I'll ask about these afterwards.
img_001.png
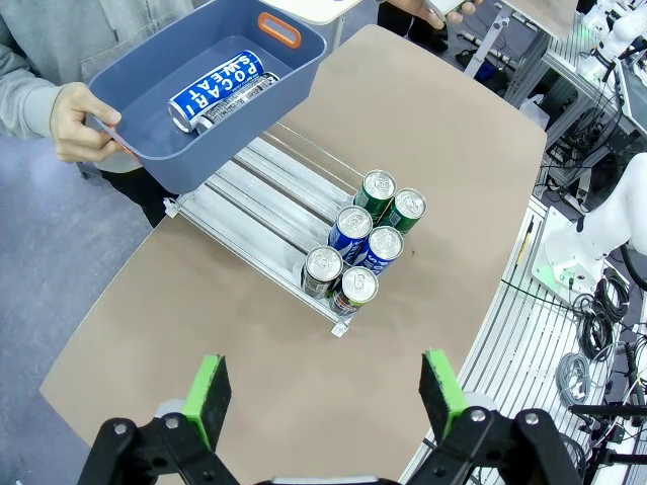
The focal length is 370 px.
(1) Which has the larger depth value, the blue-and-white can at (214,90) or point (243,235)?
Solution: Point (243,235), I'd say.
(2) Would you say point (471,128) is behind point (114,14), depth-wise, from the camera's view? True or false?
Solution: True.
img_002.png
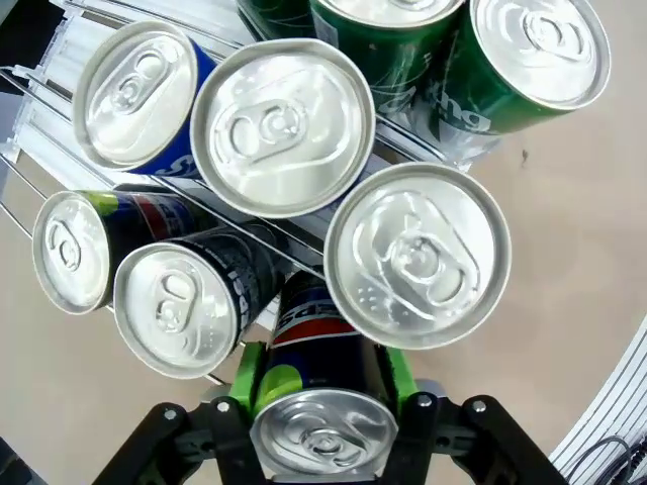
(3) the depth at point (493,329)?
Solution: Approximately 24 cm.
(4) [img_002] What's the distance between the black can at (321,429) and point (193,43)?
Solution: It's about 13 cm.
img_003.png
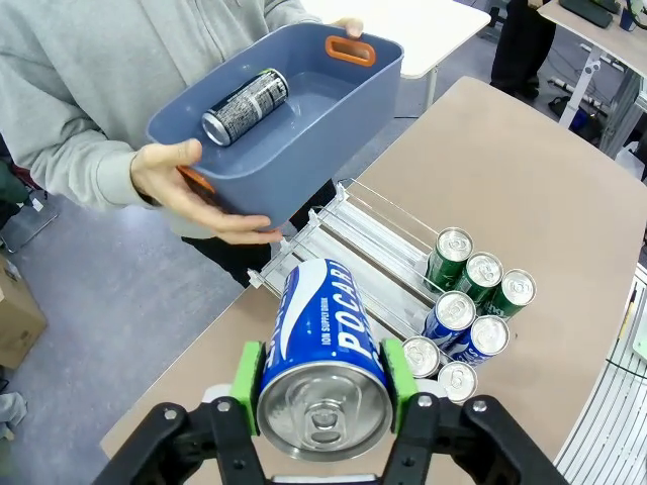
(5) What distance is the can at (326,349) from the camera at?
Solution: I'd say 12 cm.
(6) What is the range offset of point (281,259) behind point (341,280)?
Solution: Something like 44 cm.
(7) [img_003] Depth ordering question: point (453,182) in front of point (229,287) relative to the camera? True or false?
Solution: True.
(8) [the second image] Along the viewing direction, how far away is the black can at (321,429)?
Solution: It's about 10 cm away.
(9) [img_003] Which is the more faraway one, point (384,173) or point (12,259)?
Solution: I think point (12,259).
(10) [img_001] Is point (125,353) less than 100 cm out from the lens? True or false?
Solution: True.
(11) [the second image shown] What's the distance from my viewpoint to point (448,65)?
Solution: 11 cm.
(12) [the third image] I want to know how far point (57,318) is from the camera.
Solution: The depth is 154 cm.
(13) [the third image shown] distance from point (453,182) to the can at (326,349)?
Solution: 65 cm
